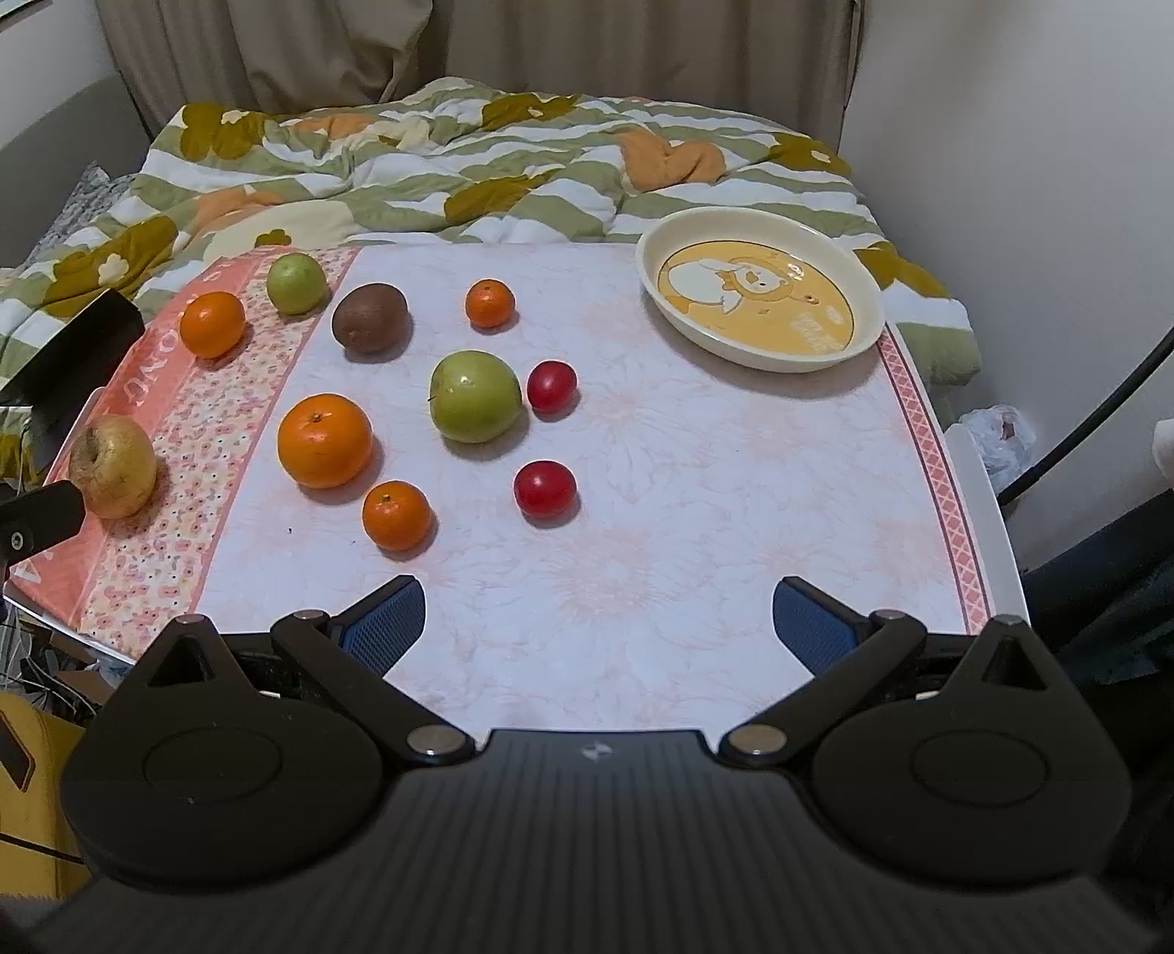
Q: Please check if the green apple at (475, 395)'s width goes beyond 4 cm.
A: yes
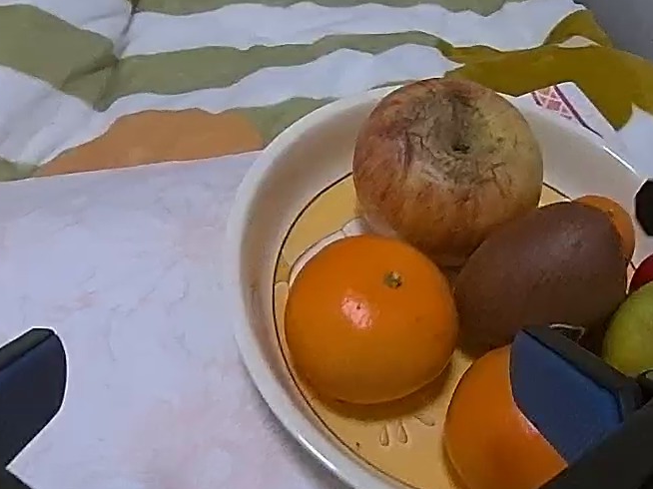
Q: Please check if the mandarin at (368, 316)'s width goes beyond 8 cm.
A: no
